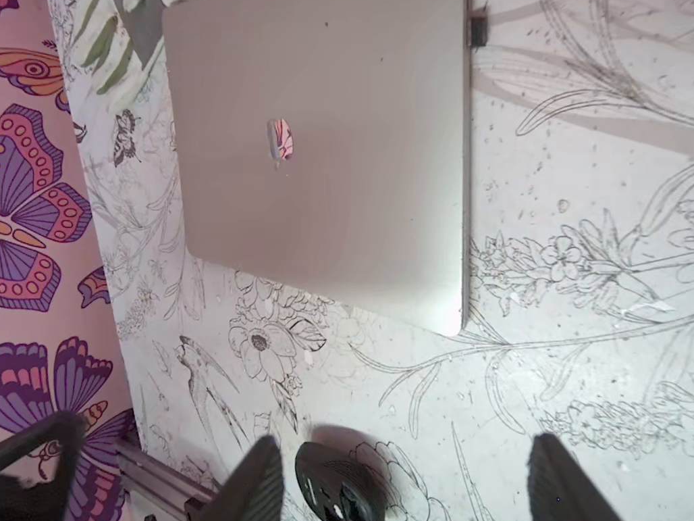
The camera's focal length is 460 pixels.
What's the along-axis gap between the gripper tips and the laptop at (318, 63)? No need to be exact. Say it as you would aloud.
twenty-five centimetres
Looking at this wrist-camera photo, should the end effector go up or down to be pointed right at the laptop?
up
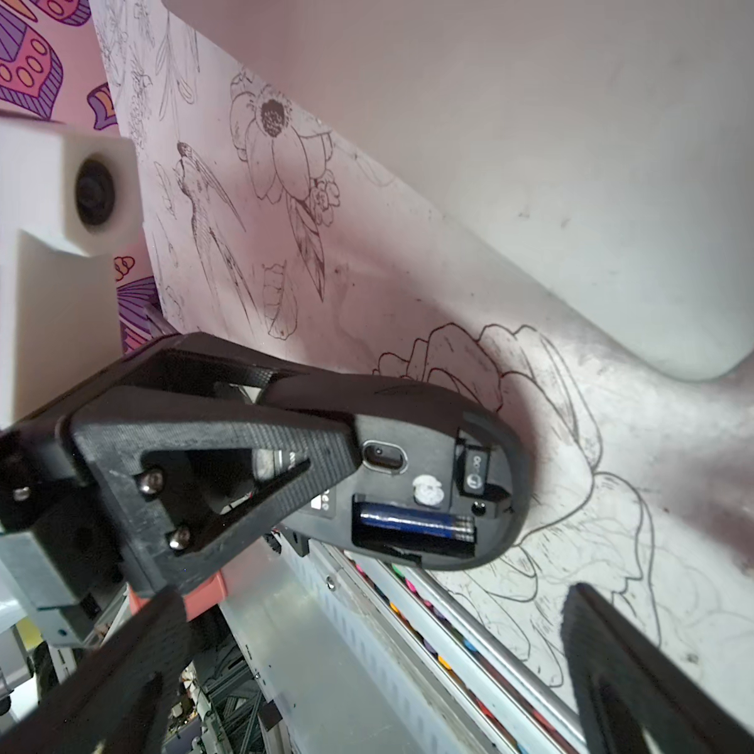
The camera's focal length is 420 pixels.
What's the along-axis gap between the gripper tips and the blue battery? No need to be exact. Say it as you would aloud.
four centimetres
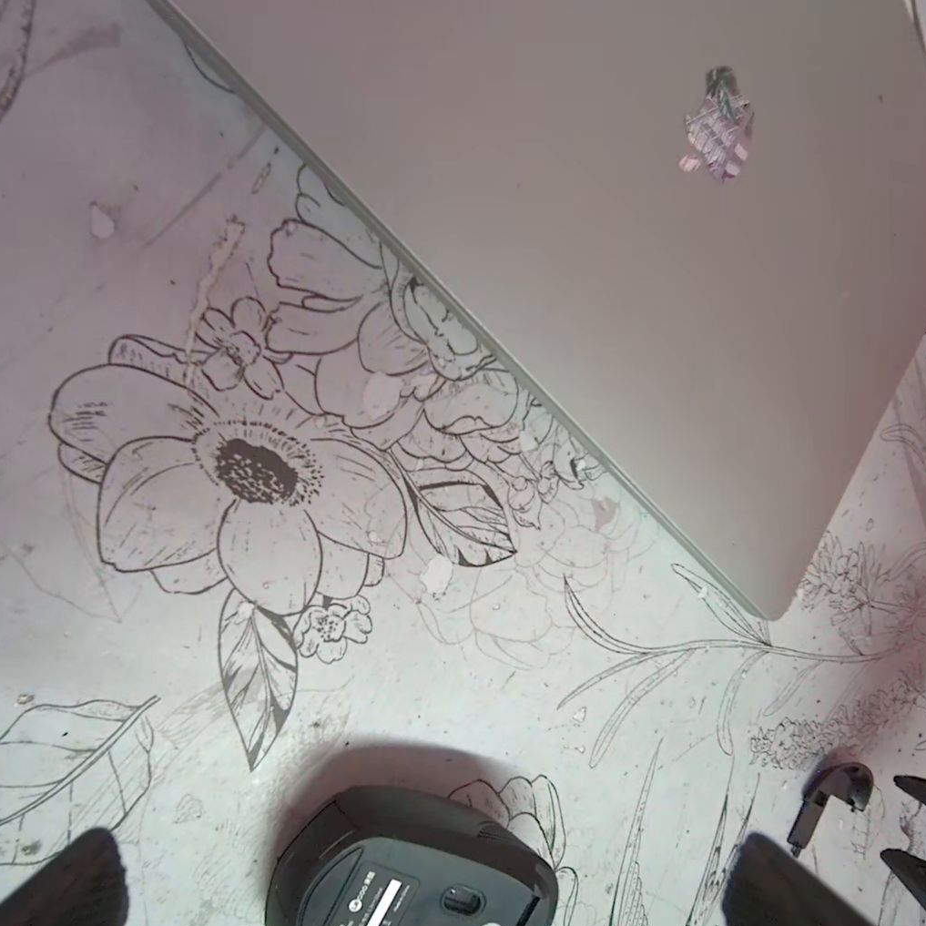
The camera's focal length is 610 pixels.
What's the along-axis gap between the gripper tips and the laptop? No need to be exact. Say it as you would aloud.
seventeen centimetres
